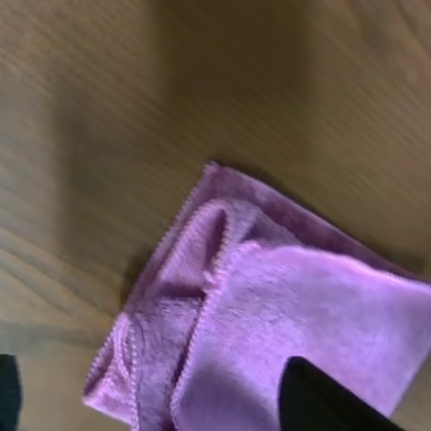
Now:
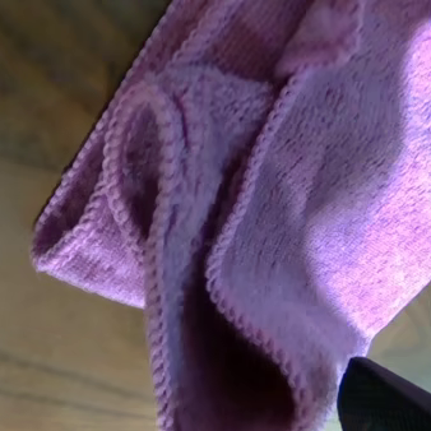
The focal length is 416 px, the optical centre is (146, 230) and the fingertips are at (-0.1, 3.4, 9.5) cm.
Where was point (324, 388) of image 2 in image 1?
out of view
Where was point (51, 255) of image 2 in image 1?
[92, 396]
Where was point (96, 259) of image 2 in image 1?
[117, 398]
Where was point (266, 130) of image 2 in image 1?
[198, 324]
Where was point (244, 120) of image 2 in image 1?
[186, 319]
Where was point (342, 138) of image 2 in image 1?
[252, 320]
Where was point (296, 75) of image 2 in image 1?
[207, 295]
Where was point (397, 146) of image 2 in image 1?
[296, 322]
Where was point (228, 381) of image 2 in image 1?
out of view
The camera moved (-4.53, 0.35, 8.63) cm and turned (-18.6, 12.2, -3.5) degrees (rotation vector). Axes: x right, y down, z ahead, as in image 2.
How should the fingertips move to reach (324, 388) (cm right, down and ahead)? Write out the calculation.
In image 1: out of view, so can't triangulate
Depth ≈ 8.6 cm
Right of the camera = (x − centre x) × depth ÷ focal length = (324 − 146) × 8.6 ÷ 416 = 3.7 cm
Down from the camera = (y − centre y) × depth ÷ focal length = (388 − 230) × 8.6 ÷ 416 = 3.3 cm
From the fingertips = (right, down, depth) − fingertips = (3.7, 3.3, 8.6) − (-0.1, 3.4, 9.5) = (3.8, -0.1, -0.9) cm
Between the fingers? maybe
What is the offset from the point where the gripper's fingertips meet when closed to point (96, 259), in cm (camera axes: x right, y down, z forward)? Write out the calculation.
In image 1: (117, 398)
Lens distortion: small
Corrected for the turn = (117, 398) rotated by (18.6, -12.2, 3.5) degrees = (24, 253)
Disparity in x = 24 − 96 = -72 px
Pixels from centre = 24 − 146 = -122 px
Depth = (focal length × move right − pixels from centre × move ahead) ÷ disparity = (416 × (-4.53) − (-122) × 8.63) ÷ (-72) = (-1884.48 − (-1052.86)) ÷ (-72) = -831.62 ÷ (-72) = 11.6 cm
Right of the camera = (x − centre x) × depth ÷ focal length = (96 − 146) × 11.6 ÷ 416 = -1.4 cm
Down from the camera = (y − centre y) × depth ÷ focal length = (259 − 230) × 11.6 ÷ 416 = 0.8 cm
From the fingertips = (right, down, depth) − fingertips = (-1.4, 0.8, 11.6) − (-0.1, 3.4, 9.5) = (-1.3, -2.6, 2.1) cm
Between the fingers? no
